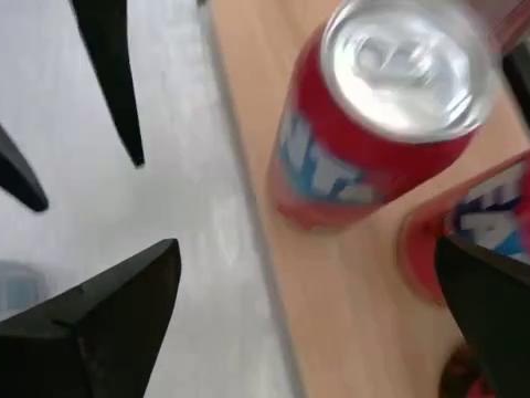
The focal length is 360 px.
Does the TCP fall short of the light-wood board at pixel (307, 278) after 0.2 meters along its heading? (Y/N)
N
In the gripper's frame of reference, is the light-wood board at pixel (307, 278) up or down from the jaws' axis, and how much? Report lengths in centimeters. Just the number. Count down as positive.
6.4
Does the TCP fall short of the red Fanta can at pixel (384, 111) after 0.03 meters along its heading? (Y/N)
N
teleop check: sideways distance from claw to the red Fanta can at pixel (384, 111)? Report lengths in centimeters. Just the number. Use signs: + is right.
2.4
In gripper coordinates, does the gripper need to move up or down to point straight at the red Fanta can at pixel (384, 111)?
up
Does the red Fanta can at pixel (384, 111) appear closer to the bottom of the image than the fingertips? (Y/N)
N
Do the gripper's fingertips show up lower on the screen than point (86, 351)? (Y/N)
N
